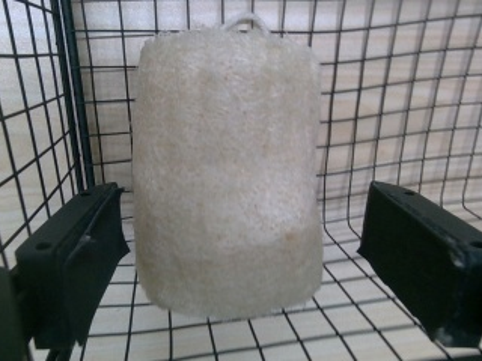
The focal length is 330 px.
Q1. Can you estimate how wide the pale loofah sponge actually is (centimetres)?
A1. 5.2 cm

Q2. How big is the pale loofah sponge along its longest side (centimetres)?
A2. 7.6 cm

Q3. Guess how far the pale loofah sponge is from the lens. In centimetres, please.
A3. 8.1 cm

